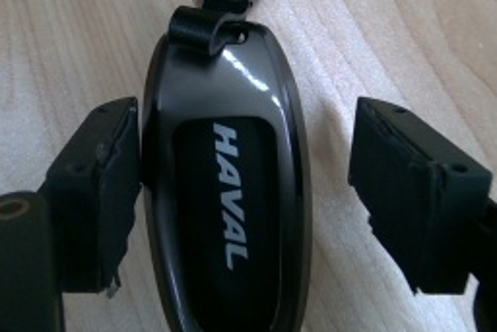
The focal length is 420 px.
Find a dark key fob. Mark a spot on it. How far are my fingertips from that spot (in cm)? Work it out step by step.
Where the fingertips would meet: at (244, 129), depth: about 11.2 cm
Dark key fob: at (224, 132), depth: about 9.6 cm
Ahead = object depth - fingertip depth = 9.6 - 11.2 = -1.6 cm
Right of the fingertips: about -0.6 cm
Down from the fingertips: about 0.0 cm
Straight-line distance = sqrt(ahead^2 + right^2 + down^2) = sqrt((-1.6)^2 + (-0.6)^2 + 0.0^2) = 1.7 cm
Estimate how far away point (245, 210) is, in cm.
10.0
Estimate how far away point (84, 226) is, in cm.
6.7
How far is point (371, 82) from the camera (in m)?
0.118
